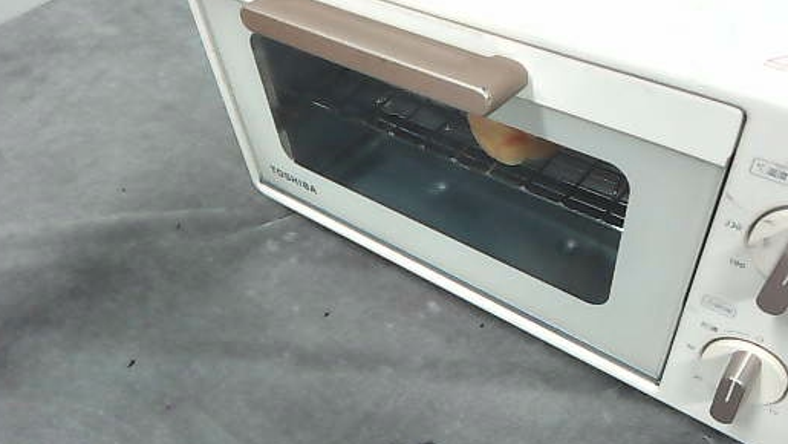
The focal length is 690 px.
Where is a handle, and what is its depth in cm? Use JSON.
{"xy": [468, 81], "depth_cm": 25.5}
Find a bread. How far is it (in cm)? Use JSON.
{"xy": [504, 143], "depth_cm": 36.1}
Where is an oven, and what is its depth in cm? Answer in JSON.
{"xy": [577, 196], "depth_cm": 40.4}
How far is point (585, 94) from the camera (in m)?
0.25
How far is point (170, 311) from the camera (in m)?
0.45
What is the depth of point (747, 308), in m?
0.27
